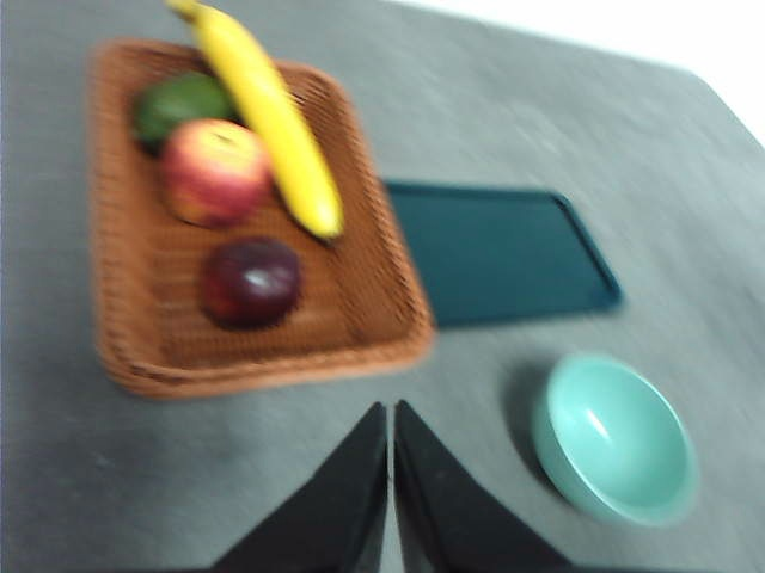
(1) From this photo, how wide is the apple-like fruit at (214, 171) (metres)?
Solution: Around 0.070 m across.
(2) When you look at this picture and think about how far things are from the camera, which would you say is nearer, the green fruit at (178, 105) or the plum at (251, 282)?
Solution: The plum is the nearer one.
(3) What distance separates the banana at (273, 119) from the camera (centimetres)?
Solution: I'd say 41.0 cm.
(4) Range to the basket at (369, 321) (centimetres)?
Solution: The depth is 39.0 cm.
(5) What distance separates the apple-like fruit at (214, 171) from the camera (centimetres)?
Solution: Close to 35.3 cm.
